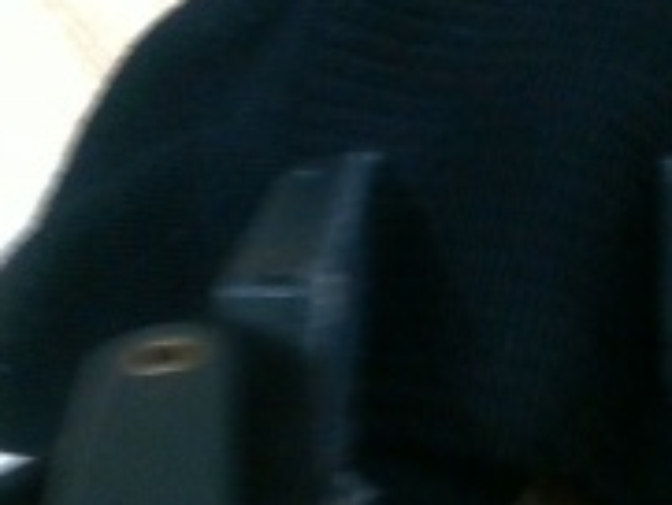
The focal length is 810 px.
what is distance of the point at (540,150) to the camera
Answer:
8.9 centimeters
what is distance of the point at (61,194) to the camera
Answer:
9.9 centimeters
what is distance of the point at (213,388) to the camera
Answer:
6.5 centimeters
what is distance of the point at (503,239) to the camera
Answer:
8.9 centimeters
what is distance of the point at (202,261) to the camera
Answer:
9.4 centimeters
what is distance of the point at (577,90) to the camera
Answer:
8.9 centimeters
